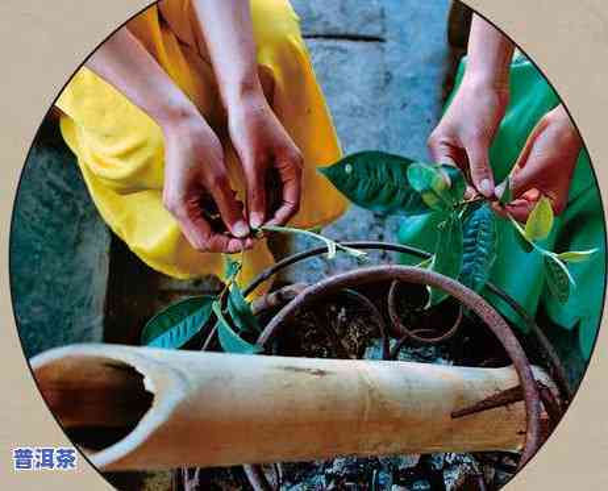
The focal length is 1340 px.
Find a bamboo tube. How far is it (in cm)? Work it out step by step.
Position in the image: (269, 404)
Edges: (48, 400), (521, 412)
Span in pixels = √((521 - 48)² + (412 - 400)²) = 473 px
Actual span ≈ 46.0 cm
Distance from the camera = focal length · actual span / span in pixels = 1340 · 46.0 / 473 = 130.3 cm
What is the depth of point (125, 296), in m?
1.474
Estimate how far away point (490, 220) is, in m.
1.452
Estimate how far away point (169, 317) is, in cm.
144.6
